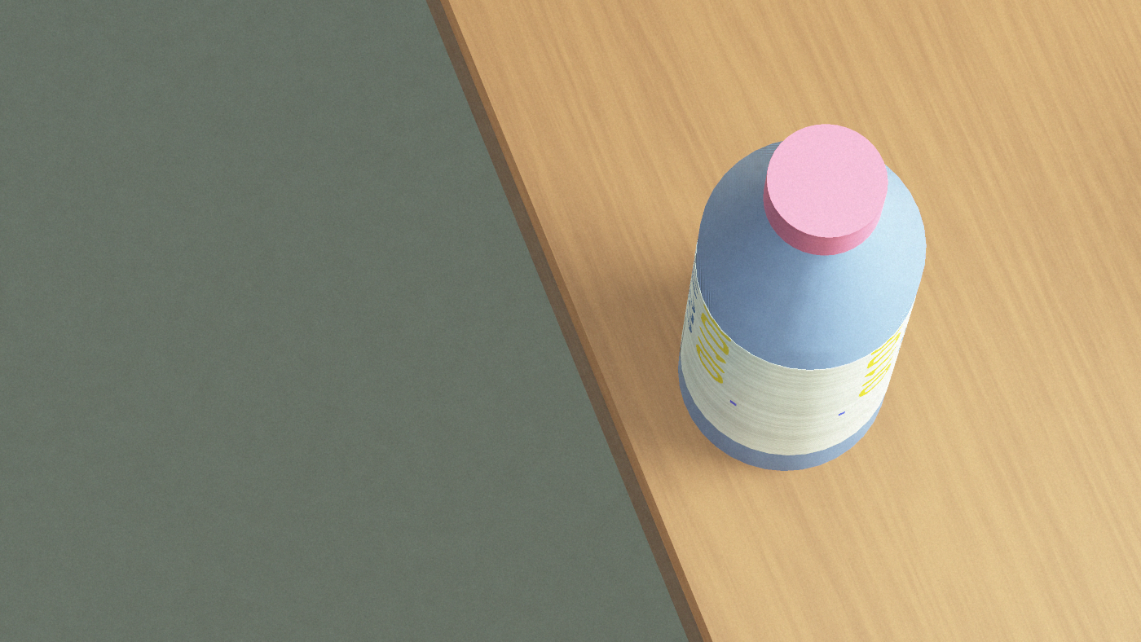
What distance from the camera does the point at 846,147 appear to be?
3.509 feet

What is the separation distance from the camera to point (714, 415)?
1.178 metres

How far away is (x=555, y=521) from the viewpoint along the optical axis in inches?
78.89

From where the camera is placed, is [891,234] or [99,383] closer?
[891,234]

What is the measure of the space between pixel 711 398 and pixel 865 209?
0.121m

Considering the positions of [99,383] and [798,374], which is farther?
[99,383]

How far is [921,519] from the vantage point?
1.195 metres

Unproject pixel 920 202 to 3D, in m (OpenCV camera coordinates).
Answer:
(0.099, -0.034, 1.225)

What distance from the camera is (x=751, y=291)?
1.094 metres

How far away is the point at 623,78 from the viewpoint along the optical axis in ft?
4.053

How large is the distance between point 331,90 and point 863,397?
3.099ft

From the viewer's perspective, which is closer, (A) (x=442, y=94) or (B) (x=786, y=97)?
(B) (x=786, y=97)

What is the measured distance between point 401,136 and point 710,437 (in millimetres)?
882

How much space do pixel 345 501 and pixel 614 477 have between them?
0.412ft

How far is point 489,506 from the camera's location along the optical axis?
78.95 inches

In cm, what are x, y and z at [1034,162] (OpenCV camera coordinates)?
(13.2, -4.5, 123.0)

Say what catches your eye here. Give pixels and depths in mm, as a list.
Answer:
- bottle [799,299]: 1089 mm

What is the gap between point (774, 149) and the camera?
1109 mm
